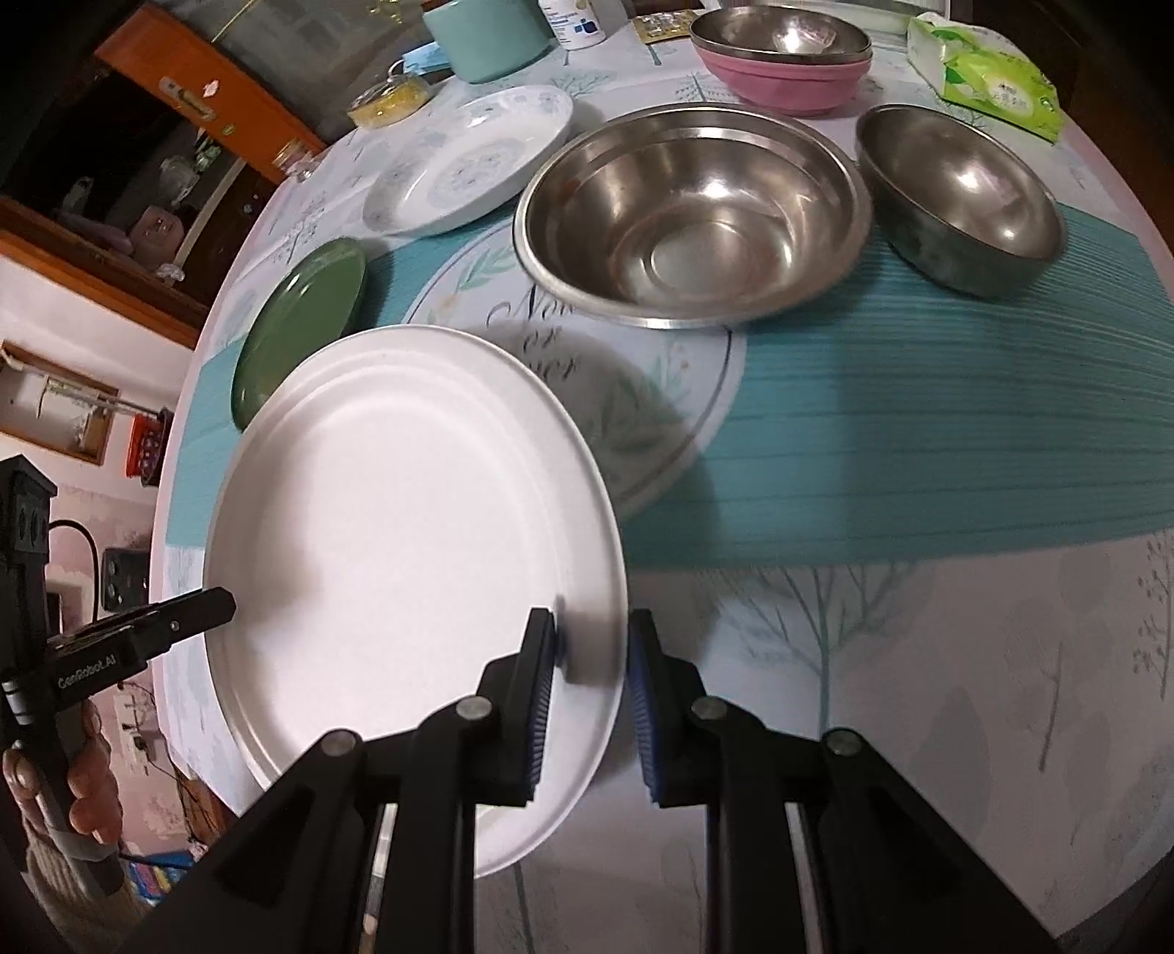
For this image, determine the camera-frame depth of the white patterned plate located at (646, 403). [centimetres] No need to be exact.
19 centimeters
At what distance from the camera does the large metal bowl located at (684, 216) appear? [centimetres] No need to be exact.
19 centimeters
